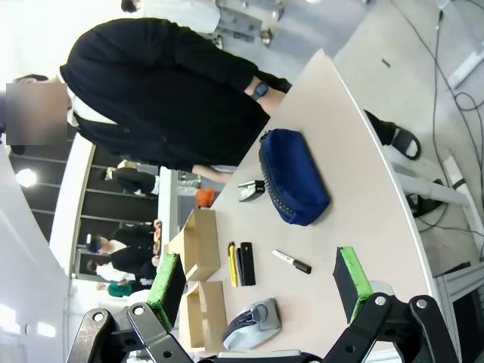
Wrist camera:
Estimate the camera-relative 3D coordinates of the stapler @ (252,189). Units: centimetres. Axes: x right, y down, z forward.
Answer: (2.9, 0.6, 74.3)
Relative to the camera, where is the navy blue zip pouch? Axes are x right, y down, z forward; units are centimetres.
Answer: (10.0, 1.1, 48.1)
